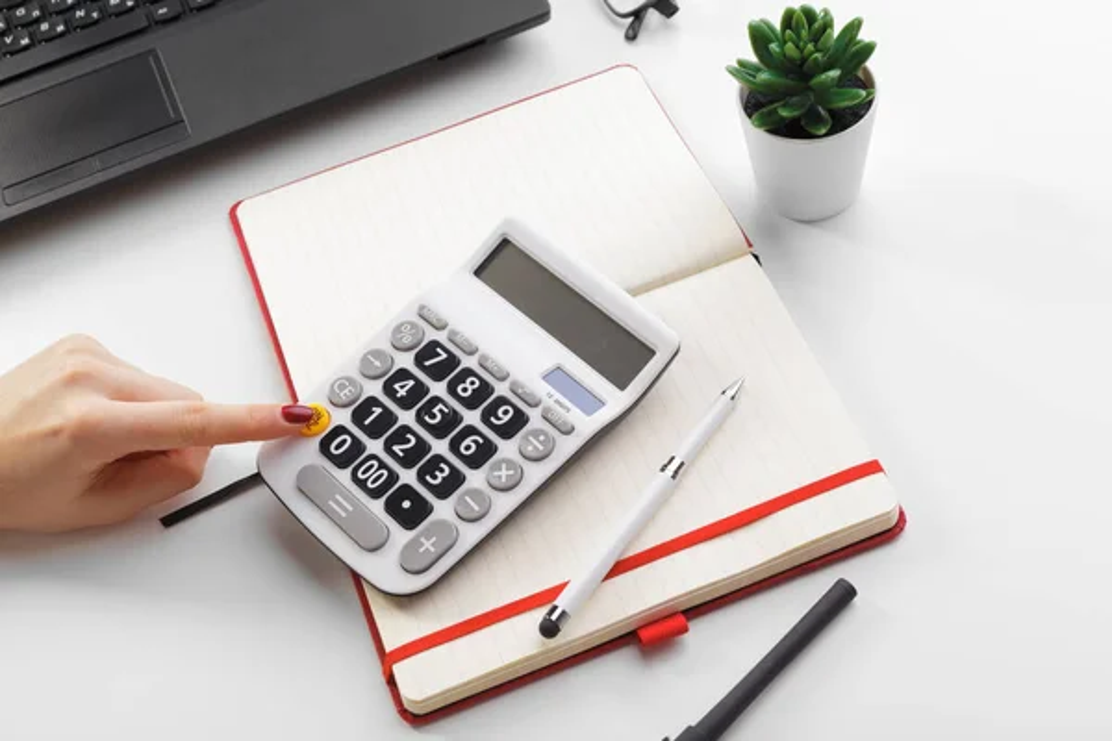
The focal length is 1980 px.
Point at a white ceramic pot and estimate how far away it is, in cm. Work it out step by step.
Pixel: (810, 165)
Endpoints: (755, 175), (868, 154)
Apparent size = sqrt((868 - 755)^2 + (175 - 154)^2) = 115 px
Real size ≈ 5.0 cm
Depth = focal length * real size / apparent size = 1980 * 5.0 / 115 = 86.1 cm
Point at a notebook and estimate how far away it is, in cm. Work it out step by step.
Pixel: (660, 262)
Endpoints: (410, 145), (732, 595)
Apparent size = sqrt((732 - 410)^2 + (595 - 145)^2) = 553 px
Real size ≈ 23.5 cm
Depth = focal length * real size / apparent size = 1980 * 23.5 / 553 = 84.1 cm
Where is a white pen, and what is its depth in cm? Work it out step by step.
Pixel: (640, 514)
Endpoints: (543, 636), (744, 378)
Apparent size = sqrt((744 - 543)^2 + (636 - 378)^2) = 327 px
Real size ≈ 13.1 cm
Depth = focal length * real size / apparent size = 1980 * 13.1 / 327 = 79.3 cm
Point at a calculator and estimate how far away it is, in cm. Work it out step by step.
Pixel: (466, 410)
Endpoints: (314, 532), (618, 288)
Apparent size = sqrt((618 - 314)^2 + (532 - 288)^2) = 390 px
Real size ≈ 16.0 cm
Depth = focal length * real size / apparent size = 1980 * 16.0 / 390 = 81.2 cm
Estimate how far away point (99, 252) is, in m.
0.920
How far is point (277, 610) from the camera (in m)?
0.808
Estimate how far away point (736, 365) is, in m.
0.832
